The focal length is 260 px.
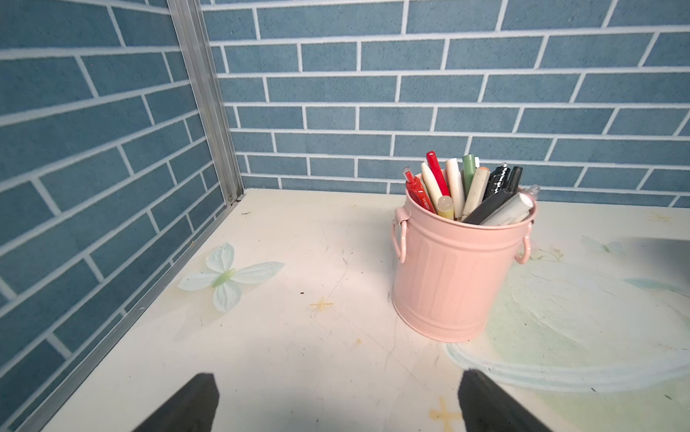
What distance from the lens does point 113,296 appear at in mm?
291

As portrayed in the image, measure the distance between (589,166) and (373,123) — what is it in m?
0.35

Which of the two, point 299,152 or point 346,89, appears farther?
point 299,152

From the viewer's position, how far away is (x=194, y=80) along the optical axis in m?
0.41

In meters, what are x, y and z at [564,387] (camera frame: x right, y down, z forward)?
(0.172, 0.125, 0.200)

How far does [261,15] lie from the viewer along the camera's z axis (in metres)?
0.39

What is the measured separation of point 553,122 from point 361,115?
0.942 feet

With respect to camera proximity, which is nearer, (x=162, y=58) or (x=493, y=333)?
(x=493, y=333)

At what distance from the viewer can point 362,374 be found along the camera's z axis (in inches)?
8.18

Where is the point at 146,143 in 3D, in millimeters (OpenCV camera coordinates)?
(-263, -89, 337)

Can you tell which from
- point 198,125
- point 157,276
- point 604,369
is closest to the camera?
point 604,369

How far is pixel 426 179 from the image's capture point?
0.776ft

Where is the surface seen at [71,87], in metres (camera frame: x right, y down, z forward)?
(-0.268, -0.118, 0.250)

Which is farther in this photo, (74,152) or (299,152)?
(299,152)

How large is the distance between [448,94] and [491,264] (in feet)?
0.99

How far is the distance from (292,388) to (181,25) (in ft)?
1.56

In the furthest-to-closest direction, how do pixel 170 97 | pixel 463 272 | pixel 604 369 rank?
pixel 170 97 > pixel 604 369 > pixel 463 272

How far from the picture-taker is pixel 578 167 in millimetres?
426

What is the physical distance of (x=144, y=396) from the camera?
0.19 meters

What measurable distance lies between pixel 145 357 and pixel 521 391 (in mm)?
318

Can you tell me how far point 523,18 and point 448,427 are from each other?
0.44 metres

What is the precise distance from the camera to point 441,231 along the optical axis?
0.606ft

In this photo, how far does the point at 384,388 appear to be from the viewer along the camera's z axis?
0.653 feet
